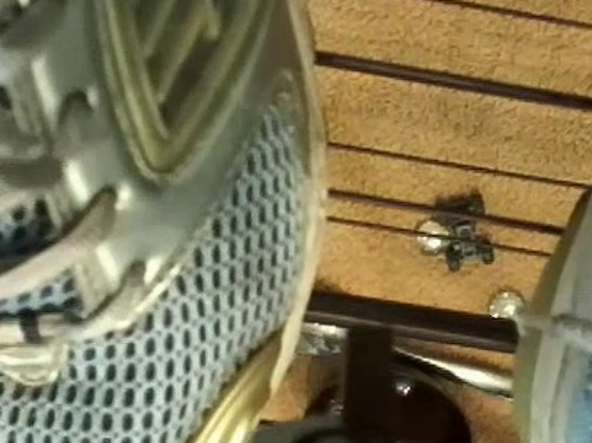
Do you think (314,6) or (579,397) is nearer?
(579,397)

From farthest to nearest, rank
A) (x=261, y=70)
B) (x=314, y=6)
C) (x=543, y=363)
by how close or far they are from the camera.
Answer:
(x=314, y=6), (x=543, y=363), (x=261, y=70)

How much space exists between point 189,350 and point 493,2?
13.86 inches

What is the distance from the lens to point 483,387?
559 millimetres

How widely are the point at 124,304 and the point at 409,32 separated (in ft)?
1.175

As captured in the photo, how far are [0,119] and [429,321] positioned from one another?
31.1 cm

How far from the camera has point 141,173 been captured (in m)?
0.171

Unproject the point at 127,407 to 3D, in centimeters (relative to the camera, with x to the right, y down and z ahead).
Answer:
(-3.1, 3.4, 19.6)

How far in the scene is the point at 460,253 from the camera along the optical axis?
546 millimetres

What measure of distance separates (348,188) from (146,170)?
1.231ft

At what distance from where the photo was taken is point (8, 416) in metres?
0.199

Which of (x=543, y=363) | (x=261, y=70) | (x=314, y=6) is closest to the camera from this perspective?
(x=261, y=70)

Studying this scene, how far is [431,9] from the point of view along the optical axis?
509mm

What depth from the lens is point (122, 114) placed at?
6.43 inches

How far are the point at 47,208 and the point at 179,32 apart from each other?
0.112 ft

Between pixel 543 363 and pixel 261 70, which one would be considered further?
pixel 543 363

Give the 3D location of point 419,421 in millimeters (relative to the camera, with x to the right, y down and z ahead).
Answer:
(67, 109, 571)

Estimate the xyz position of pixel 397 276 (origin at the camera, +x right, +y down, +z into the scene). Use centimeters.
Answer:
(5.4, 2.9, 55.5)

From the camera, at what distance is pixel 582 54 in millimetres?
509

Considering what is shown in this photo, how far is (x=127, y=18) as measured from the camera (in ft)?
0.515

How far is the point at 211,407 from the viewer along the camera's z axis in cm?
20.7

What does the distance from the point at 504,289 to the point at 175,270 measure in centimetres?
38.6
